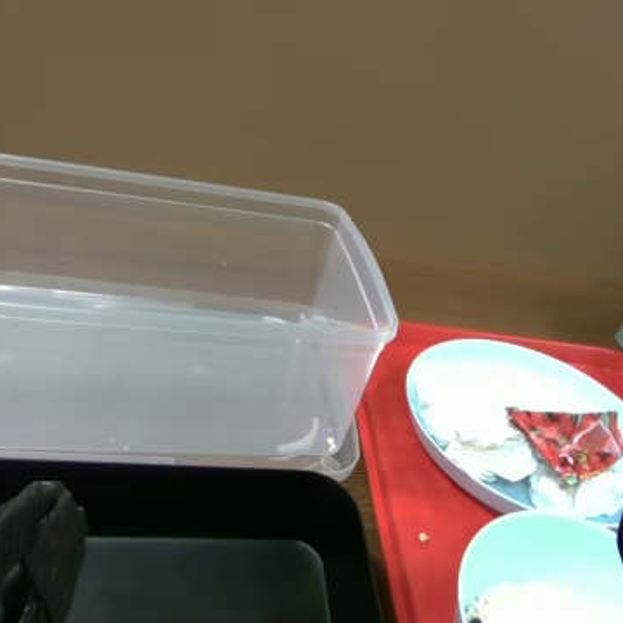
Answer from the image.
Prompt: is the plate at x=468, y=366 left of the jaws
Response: nope

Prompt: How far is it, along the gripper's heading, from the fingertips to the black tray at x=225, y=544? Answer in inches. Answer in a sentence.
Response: Counting only the direction the gripper points, the black tray at x=225, y=544 is ahead of the jaw tips by 4.9 inches.

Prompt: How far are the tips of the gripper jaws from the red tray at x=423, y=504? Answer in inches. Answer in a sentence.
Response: Right now, the red tray at x=423, y=504 is 9.7 inches from the gripper tips.

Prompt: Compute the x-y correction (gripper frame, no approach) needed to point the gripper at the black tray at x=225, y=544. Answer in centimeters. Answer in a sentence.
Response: Aligning the claw with the black tray at x=225, y=544 in the end effector's frame takes 6.2 centimeters left and 14.9 centimeters down.

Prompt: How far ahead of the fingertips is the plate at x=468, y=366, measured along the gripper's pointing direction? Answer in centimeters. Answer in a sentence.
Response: Along the tool axis, the plate at x=468, y=366 sits beyond the tool tip by 31.8 centimeters.

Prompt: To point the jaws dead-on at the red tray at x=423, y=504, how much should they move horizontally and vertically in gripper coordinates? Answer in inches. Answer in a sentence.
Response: The sideways and vertical offset from the gripper's axis to the red tray at x=423, y=504 is 1.6 inches right and 6.7 inches down.

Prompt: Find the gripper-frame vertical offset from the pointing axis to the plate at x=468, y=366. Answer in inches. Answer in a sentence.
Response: The up/down move of the end effector in its own frame that lines it up with the plate at x=468, y=366 is 6.5 inches down.

